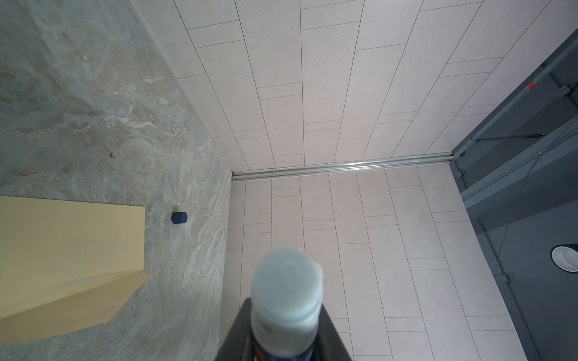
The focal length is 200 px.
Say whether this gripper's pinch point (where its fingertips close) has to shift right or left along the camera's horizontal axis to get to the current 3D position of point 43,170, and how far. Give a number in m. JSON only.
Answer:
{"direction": "left", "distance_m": 0.273}

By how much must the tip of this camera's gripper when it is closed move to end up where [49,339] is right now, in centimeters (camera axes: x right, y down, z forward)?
(-26.0, 10.5, 13.3)

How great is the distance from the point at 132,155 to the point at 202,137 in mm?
292

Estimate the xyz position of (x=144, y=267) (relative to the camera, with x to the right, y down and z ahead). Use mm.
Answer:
(-248, 130, 374)

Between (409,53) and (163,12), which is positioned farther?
(409,53)

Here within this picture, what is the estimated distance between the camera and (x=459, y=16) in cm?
44.6

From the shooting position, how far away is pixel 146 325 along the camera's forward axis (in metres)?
0.368

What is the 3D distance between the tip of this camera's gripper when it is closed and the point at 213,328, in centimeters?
66.0

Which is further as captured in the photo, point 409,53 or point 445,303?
point 445,303

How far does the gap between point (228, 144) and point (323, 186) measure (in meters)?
0.432

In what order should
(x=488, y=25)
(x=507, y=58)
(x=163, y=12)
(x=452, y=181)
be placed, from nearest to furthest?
(x=163, y=12) → (x=488, y=25) → (x=507, y=58) → (x=452, y=181)

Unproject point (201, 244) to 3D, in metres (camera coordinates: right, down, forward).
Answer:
(-0.225, 0.140, 0.583)

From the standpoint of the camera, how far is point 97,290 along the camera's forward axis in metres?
0.284

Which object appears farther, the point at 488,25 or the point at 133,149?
the point at 488,25

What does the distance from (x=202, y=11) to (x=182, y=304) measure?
2.001 feet

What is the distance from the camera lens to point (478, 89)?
0.599 meters

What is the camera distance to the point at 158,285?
403mm

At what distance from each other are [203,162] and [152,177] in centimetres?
22.9

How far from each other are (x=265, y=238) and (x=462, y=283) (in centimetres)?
71.5

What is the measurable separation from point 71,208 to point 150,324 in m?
0.241

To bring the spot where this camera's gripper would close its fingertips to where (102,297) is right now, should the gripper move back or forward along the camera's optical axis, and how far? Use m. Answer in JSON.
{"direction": "forward", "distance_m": 0.185}

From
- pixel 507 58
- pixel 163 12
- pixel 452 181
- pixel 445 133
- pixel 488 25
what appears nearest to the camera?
pixel 163 12

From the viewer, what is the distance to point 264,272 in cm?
6.6

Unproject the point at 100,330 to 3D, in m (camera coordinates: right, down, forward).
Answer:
(-0.252, 0.182, 0.284)

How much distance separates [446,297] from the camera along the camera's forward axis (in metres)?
0.688

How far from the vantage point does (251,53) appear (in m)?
0.503

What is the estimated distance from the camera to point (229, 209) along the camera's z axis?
0.897 meters
